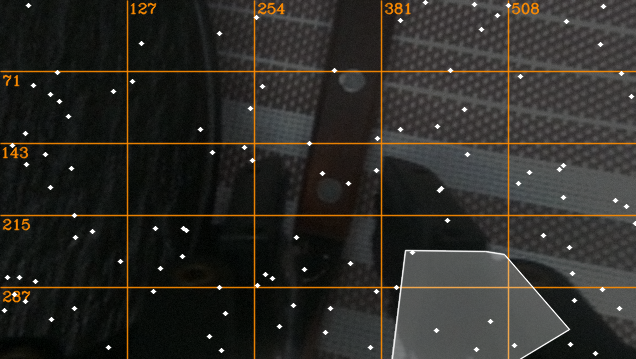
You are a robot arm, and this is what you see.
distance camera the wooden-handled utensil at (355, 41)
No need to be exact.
119 millimetres

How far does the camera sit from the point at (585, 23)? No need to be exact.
129 millimetres

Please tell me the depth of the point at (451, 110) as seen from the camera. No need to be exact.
126 millimetres

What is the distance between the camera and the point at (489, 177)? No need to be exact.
124 millimetres

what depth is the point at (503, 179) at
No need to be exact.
123 millimetres

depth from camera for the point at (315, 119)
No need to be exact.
119 millimetres

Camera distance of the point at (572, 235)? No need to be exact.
122 millimetres

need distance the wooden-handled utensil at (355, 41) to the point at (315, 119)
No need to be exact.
21 millimetres

